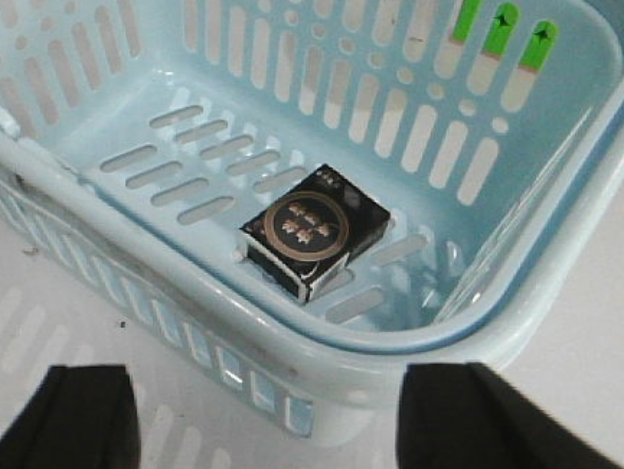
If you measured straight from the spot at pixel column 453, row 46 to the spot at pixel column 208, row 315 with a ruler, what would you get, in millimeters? Approx. 222 millimeters.
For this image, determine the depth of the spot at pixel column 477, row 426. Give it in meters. Approx. 0.097 meters.
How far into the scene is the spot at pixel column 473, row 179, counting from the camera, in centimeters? Approx. 41.1 centimeters.
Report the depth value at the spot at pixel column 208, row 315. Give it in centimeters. Approx. 20.8 centimeters.
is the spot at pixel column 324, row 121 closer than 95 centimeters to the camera Yes.
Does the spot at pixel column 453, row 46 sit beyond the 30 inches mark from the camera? No.
